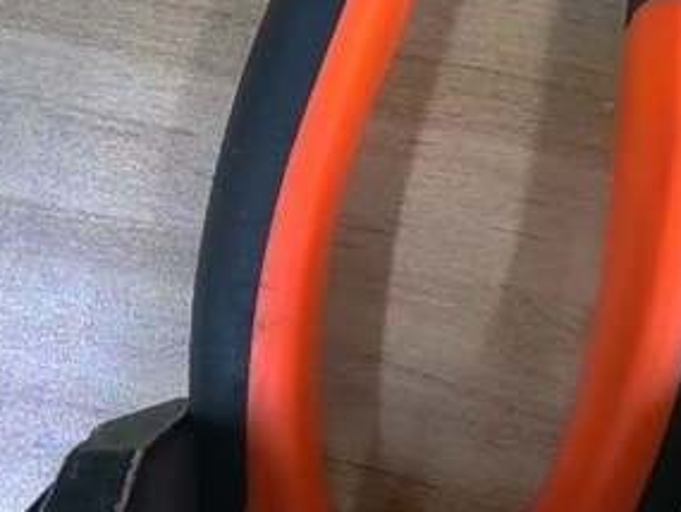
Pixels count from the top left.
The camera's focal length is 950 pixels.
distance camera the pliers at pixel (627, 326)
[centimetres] Depth: 8.8 centimetres.
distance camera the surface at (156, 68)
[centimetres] Depth: 11.6 centimetres.
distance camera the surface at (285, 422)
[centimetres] Depth: 8.8 centimetres.
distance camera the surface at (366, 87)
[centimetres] Depth: 9.6 centimetres.
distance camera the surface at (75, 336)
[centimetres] Depth: 11.5 centimetres.
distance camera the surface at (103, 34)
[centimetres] Depth: 11.7 centimetres.
